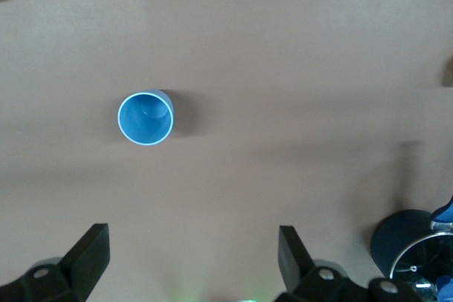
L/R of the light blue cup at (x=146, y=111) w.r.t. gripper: Left
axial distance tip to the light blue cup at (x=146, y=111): 34.6 centimeters
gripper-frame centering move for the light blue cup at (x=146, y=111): Left: 10.5 centimeters; up: 4.7 centimeters
